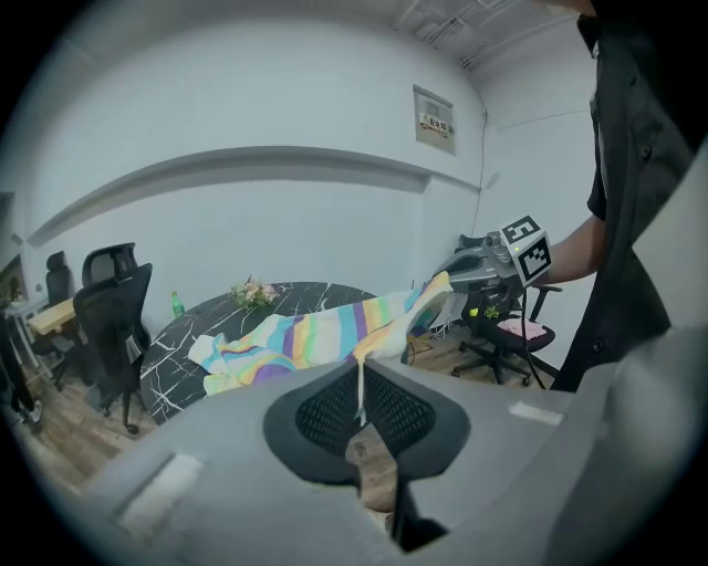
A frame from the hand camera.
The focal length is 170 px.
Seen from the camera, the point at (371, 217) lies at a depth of 118.0 cm.
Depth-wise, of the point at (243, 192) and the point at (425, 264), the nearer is the point at (243, 192).
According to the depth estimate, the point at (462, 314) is 116.8 cm from the camera.
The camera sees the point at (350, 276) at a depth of 125.6 cm.
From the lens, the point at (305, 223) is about 105.0 cm away.
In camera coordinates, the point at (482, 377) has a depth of 96.7 cm.
